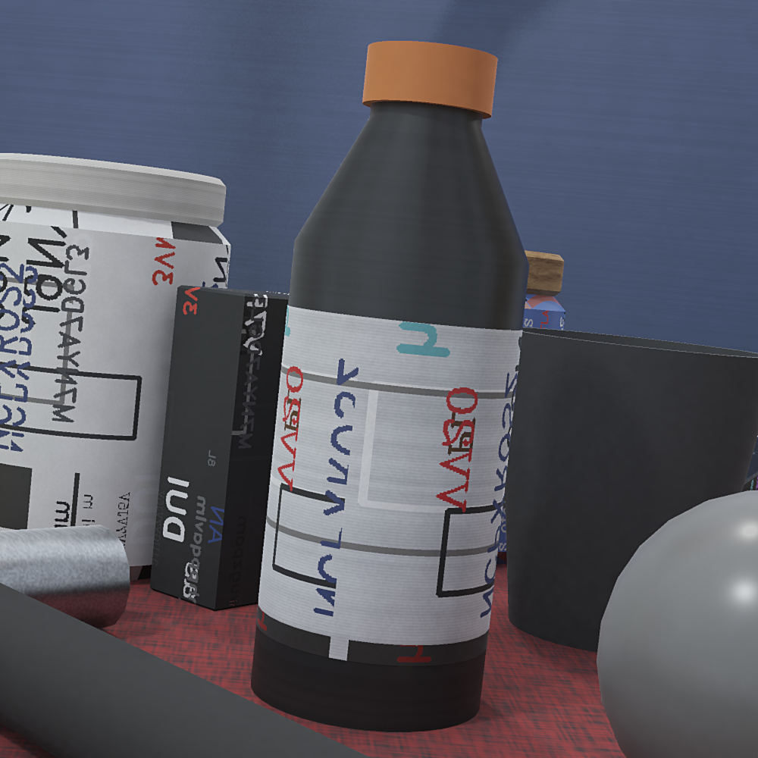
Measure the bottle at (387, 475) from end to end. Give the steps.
Physical size ≈ 15.2 cm
Edge pixels: (361, 729), (434, 42)
Size in the image = √((434 − 361)² + (729 − 42)²) = 691 px
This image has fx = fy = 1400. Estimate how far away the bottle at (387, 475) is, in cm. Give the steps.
Depth = focal length × physical size ÷ size in the image = 1400 × 15.2 ÷ 691 = 30.8 cm
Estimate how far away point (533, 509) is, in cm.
39.9
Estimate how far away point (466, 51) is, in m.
0.310
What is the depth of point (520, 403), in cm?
40.0
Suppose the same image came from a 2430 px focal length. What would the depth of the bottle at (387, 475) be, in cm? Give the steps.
Depth = focal length × physical size ÷ size in the image = 2430 × 15.2 ÷ 691 = 53.5 cm
